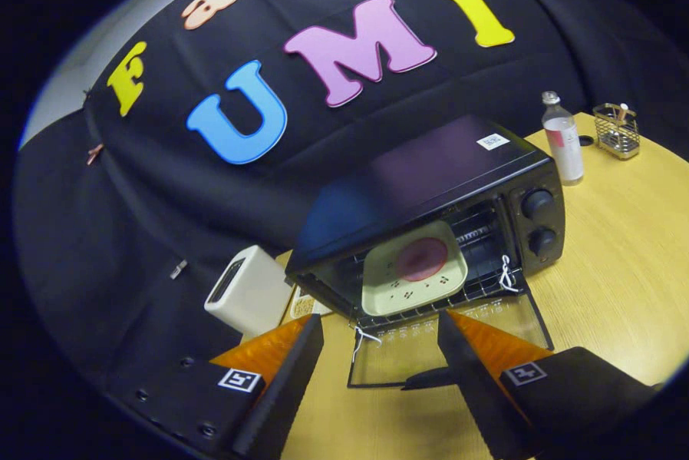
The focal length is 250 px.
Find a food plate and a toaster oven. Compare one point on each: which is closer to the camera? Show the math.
Food plate: at (413, 267), depth ≈ 33.0 cm
Toaster oven: at (445, 198), depth ≈ 23.5 cm
Compare the depths: 23.5 < 33.0
Closer to the camera: toaster oven
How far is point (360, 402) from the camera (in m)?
0.26
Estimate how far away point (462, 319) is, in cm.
12.5
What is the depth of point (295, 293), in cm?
54.6
